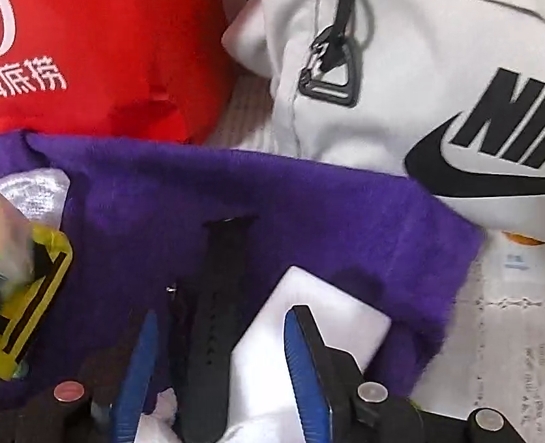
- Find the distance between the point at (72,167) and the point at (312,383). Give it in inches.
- About 10 in
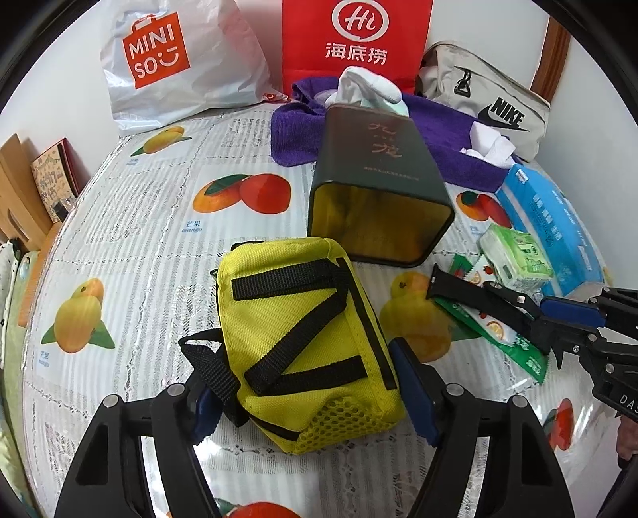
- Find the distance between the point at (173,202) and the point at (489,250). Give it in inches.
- About 11 in
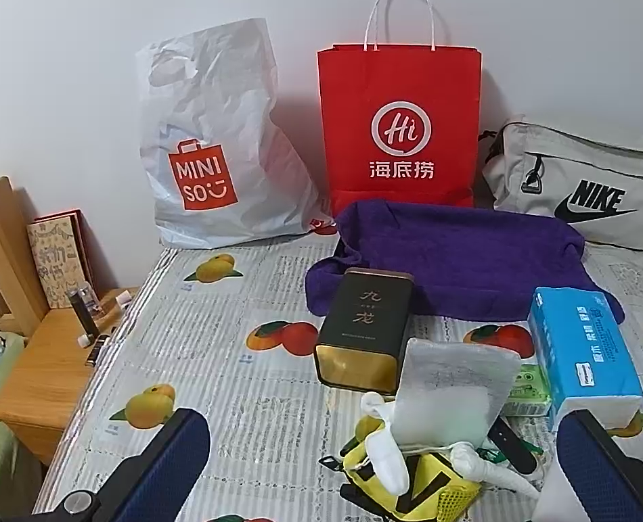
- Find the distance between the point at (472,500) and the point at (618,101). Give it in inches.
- About 30 in
